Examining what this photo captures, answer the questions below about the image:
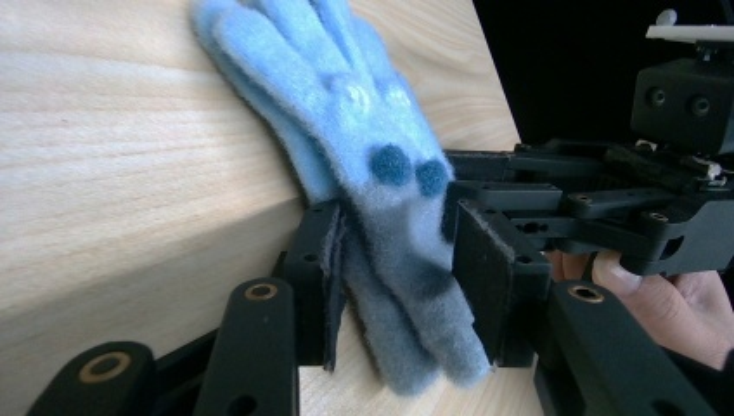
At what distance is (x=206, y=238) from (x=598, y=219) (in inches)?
4.79

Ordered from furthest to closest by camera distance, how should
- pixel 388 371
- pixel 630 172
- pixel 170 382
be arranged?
pixel 630 172 > pixel 388 371 > pixel 170 382

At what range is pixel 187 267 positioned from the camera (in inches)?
3.04

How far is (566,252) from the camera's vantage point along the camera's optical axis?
13.4cm

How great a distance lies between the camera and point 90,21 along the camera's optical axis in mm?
74

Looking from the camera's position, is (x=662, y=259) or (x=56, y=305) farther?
(x=662, y=259)

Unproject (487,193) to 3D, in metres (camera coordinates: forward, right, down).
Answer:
(0.121, 0.039, -0.005)

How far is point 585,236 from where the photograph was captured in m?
0.128

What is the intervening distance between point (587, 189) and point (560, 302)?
0.138 metres

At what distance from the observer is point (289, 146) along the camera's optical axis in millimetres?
101

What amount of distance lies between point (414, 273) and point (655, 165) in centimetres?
12.5

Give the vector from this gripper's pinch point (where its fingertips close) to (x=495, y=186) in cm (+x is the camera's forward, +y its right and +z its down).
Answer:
(1.2, 3.3, -1.5)

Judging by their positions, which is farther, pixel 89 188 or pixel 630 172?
pixel 630 172

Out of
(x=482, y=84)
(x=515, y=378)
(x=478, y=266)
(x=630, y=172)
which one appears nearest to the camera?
(x=478, y=266)

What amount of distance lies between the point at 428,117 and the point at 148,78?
0.145 metres

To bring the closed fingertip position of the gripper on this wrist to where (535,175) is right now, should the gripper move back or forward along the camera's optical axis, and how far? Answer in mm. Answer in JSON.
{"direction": "forward", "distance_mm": 60}

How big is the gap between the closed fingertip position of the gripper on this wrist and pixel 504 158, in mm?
78

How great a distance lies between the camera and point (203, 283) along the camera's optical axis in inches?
3.11

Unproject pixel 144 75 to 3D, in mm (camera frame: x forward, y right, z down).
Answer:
(80, -48, -29)

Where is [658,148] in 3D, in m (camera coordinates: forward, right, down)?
(0.176, 0.138, -0.028)

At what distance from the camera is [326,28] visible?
11.0 centimetres

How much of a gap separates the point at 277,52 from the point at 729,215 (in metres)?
0.154

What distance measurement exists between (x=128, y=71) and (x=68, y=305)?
0.156 feet

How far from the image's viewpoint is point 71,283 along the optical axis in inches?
2.41

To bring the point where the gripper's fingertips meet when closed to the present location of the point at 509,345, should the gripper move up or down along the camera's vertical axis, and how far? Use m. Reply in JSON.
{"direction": "down", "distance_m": 0.018}

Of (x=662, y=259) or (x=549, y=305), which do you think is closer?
(x=549, y=305)

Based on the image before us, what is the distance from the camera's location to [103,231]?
67mm
